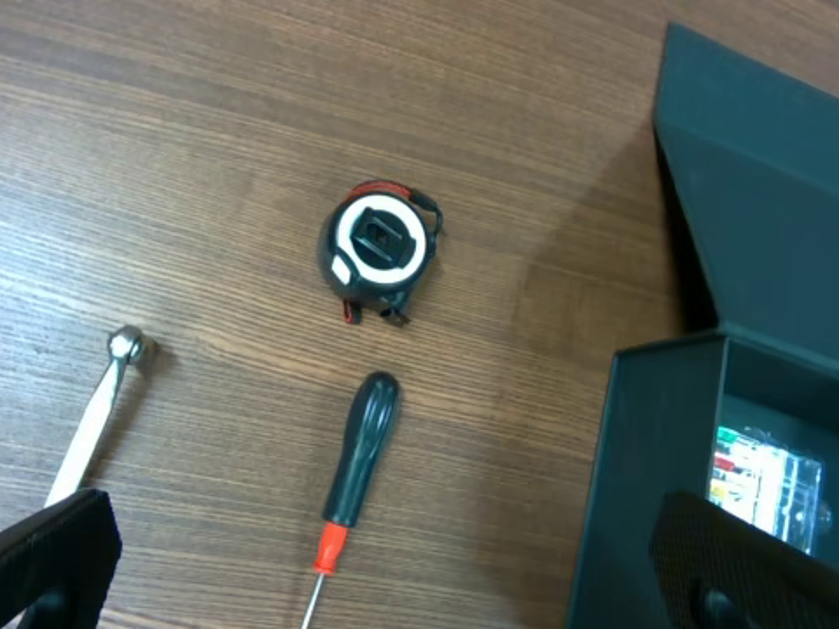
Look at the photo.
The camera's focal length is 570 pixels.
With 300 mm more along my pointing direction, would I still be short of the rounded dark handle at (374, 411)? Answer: no
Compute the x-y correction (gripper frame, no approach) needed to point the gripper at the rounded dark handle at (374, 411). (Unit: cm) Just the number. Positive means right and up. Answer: [-0.6, -9.2]
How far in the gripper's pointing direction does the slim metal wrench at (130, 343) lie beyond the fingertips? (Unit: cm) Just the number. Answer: 14.3
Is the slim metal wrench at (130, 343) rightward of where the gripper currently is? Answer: no
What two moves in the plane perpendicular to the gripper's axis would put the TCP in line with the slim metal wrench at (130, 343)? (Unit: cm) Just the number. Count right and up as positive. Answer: [-11.1, -4.6]
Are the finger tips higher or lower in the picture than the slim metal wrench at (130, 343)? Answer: lower
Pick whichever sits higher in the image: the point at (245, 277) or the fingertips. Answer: the point at (245, 277)
